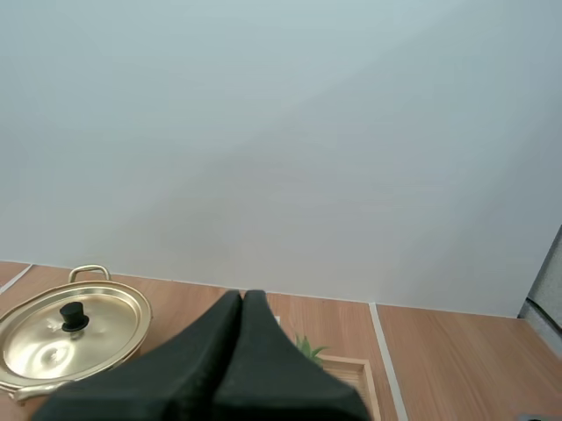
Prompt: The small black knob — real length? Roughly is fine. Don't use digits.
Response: Three centimetres

